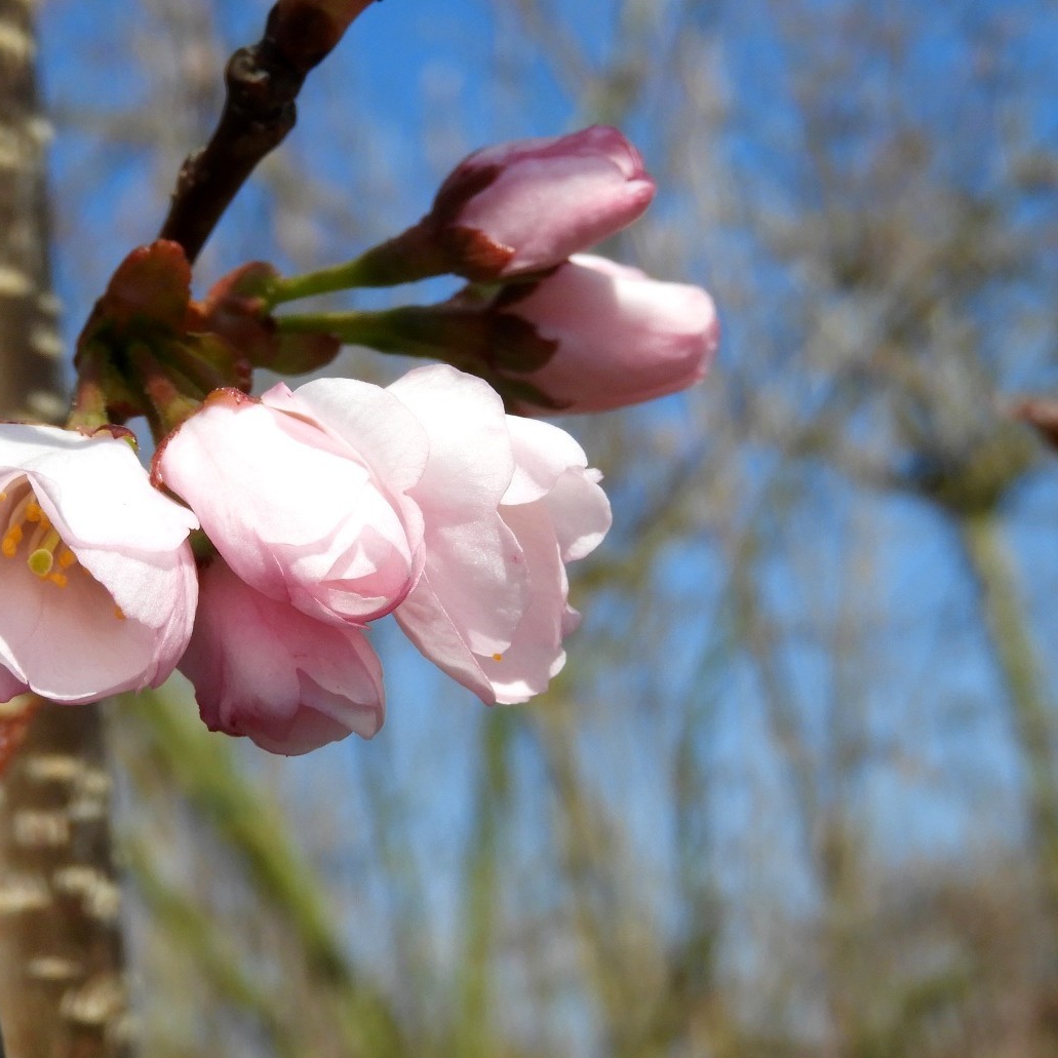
How wide does the hand have to open to take the unopened bud at 559,337? In millimeters, please. Format: JSON
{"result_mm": 13}
What is the maximum extent of the unopened bud at 559,337? In millimeters, please. Format: JSON
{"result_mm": 32}
